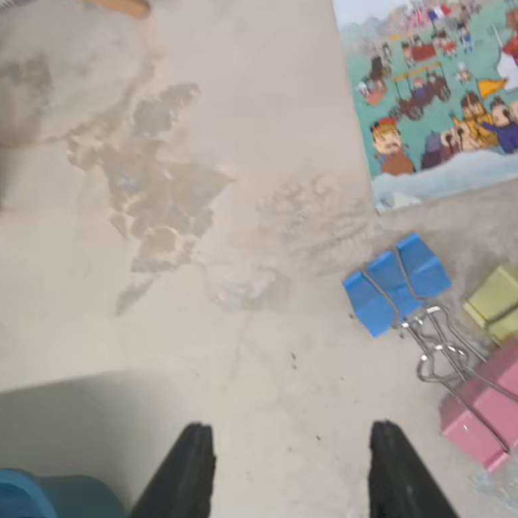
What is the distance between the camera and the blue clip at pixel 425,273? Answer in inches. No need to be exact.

Estimated at 9 inches.

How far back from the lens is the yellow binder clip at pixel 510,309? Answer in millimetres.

It's roughly 221 millimetres from the lens.

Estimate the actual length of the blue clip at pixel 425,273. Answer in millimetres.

Best guess, 51 millimetres.

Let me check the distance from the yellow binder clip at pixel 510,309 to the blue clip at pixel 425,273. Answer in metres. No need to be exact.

Somewhere around 0.04 metres.

